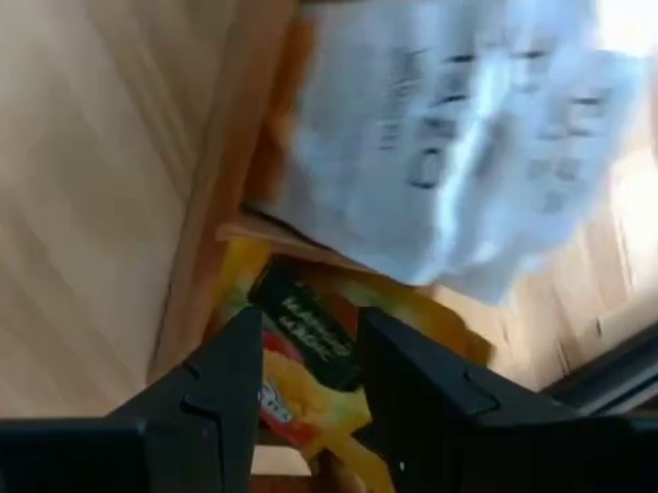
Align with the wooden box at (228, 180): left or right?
left
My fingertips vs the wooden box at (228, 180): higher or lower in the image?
lower
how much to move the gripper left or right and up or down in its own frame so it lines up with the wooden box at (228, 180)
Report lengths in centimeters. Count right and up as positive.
[-2.5, 2.8]
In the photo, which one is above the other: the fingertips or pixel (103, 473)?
the fingertips
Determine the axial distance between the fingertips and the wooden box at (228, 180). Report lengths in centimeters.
3.6
